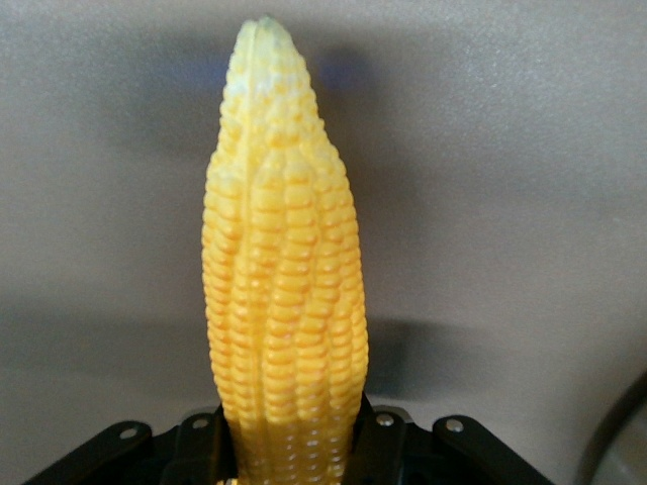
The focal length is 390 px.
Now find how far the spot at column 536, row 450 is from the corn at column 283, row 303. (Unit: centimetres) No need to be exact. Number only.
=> 13
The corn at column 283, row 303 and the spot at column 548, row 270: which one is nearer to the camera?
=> corn at column 283, row 303
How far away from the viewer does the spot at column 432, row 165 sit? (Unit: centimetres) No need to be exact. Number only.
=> 11
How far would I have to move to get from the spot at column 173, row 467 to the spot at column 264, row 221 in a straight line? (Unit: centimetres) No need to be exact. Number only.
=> 6
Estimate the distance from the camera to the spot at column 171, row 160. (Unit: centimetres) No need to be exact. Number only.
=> 12
